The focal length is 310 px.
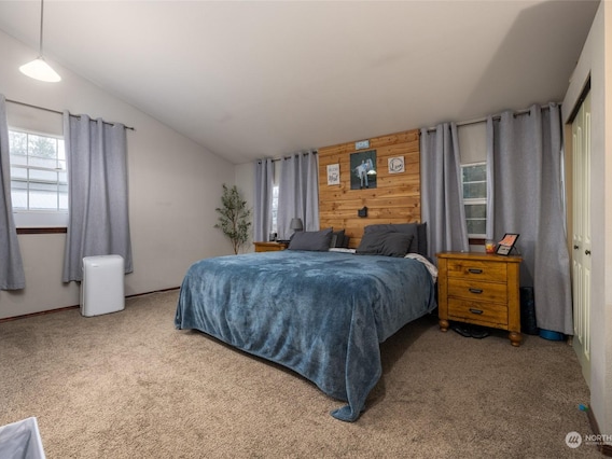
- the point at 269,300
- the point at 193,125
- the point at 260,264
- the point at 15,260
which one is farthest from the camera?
the point at 193,125

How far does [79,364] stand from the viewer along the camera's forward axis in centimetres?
223

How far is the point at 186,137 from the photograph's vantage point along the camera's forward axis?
5.05m

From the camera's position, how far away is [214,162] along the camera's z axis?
216 inches

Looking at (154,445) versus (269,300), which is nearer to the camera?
(154,445)

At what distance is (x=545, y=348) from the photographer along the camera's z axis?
2.52 meters

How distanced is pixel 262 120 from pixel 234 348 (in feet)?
9.51

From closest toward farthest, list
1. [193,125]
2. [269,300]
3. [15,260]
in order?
[269,300]
[15,260]
[193,125]

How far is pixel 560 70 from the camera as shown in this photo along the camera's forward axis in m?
2.46

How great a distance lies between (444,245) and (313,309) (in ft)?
7.09

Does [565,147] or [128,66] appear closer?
[565,147]

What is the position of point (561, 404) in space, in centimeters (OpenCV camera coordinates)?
(141, 97, 172)

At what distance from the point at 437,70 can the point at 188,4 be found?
2216 mm

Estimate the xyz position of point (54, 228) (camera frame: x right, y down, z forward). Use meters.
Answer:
(-3.07, -0.01, 3.68)

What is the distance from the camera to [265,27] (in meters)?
2.62

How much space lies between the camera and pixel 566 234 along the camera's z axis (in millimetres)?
2737

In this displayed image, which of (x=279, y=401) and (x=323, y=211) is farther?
(x=323, y=211)

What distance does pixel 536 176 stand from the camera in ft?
9.47

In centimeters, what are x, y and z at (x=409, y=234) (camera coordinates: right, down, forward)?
(114, 5, 339)

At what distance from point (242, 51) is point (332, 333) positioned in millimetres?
2698

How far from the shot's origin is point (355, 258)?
309cm

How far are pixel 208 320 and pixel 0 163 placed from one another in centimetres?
292

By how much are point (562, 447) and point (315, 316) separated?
1.28m
